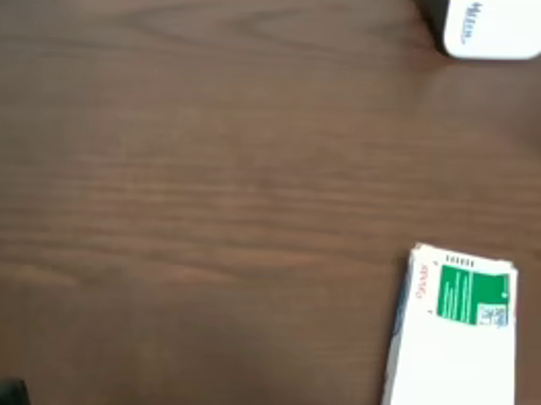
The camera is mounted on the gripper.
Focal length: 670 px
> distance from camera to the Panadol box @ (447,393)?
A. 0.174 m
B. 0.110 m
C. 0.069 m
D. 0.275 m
D. 0.275 m
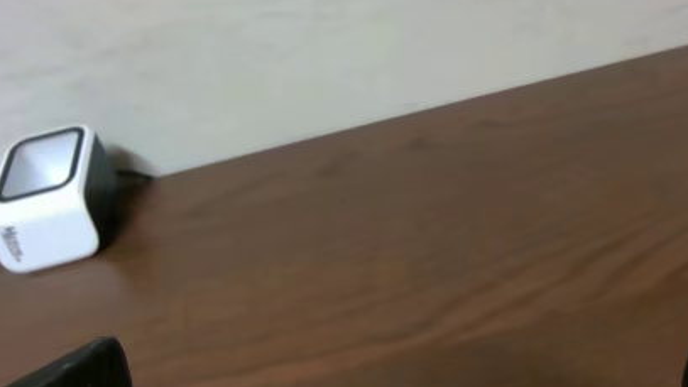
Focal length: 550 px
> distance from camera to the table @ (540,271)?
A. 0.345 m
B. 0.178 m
A. 0.345 m
